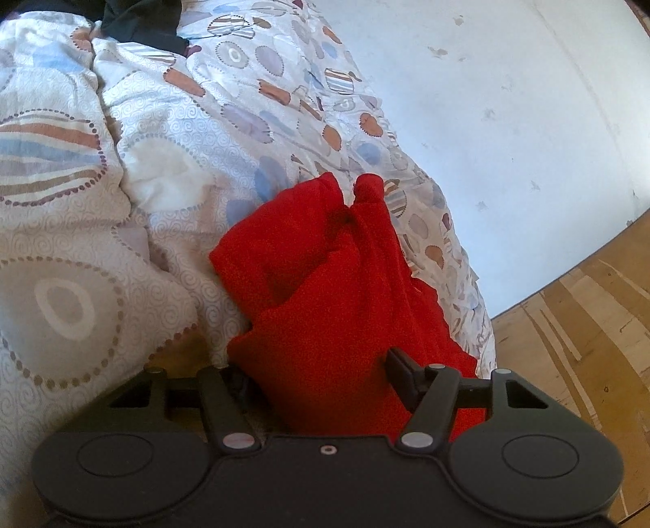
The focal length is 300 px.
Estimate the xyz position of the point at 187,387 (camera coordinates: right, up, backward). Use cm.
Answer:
(-4.5, -3.4, -8.6)

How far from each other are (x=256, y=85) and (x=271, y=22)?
19.5 cm

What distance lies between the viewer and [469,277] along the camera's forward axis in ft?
2.469

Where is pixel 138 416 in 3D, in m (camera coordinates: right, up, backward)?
(-0.049, -0.035, -0.062)

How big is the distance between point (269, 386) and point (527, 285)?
176.1 centimetres

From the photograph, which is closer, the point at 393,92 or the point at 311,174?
the point at 311,174

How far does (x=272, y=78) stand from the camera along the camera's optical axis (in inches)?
13.91

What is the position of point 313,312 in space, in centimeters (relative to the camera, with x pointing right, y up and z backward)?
(-0.7, -1.4, -13.3)

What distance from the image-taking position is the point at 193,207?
0.159 meters

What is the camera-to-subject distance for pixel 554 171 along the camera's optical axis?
47.30 inches

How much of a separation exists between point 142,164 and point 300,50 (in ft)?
1.387

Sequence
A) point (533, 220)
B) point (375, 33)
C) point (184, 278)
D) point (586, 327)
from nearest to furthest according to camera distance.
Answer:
point (184, 278) → point (586, 327) → point (375, 33) → point (533, 220)

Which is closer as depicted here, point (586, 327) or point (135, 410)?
point (135, 410)

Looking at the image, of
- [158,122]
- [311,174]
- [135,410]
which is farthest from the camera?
[311,174]

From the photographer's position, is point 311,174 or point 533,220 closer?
point 311,174

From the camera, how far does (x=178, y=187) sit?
0.156 metres

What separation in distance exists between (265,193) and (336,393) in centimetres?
15.6

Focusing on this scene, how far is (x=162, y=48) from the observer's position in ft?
0.724

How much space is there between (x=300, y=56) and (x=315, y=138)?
19.0cm

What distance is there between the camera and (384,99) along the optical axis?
1.289 meters

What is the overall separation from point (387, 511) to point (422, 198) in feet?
2.171

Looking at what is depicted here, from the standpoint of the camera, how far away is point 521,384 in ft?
0.263

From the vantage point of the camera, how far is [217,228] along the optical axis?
0.557ft
